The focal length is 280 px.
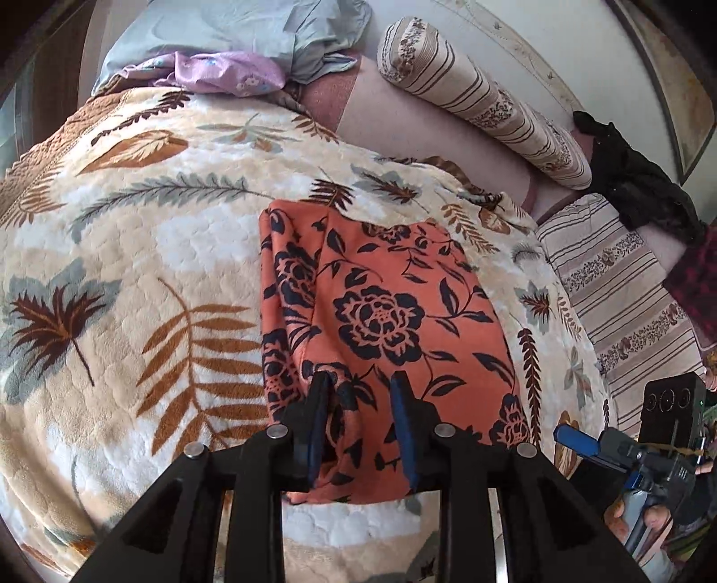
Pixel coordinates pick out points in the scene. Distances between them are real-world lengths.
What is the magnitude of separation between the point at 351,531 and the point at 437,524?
0.266 feet

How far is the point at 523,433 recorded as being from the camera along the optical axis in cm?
19.6

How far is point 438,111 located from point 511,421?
0.66 metres

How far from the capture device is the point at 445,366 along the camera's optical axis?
20.4 centimetres

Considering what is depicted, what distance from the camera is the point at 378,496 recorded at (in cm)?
12.8

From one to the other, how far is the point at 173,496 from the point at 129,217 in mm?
276

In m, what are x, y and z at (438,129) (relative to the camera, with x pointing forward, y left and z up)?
(0.548, -0.199, 0.434)

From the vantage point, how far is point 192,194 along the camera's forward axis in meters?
0.25

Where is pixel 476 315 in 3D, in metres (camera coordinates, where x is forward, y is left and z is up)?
(0.246, -0.113, -0.007)

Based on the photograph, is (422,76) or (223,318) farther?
(422,76)

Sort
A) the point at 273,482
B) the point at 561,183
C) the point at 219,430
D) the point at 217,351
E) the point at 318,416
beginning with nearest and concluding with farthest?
1. the point at 273,482
2. the point at 318,416
3. the point at 219,430
4. the point at 217,351
5. the point at 561,183

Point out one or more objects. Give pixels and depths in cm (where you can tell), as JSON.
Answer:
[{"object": "lilac cloth", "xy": [223, 74]}, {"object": "striped cushion", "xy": [628, 292]}, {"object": "striped bolster", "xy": [484, 98], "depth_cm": 42.2}, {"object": "leaf-patterned blanket", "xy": [157, 268], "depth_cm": 18.9}]

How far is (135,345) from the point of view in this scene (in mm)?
149

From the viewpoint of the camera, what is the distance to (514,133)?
49.9cm

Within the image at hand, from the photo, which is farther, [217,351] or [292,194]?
[292,194]

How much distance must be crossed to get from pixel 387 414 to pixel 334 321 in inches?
2.84

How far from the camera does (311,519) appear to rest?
0.14 metres

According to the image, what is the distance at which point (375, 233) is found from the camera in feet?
0.90
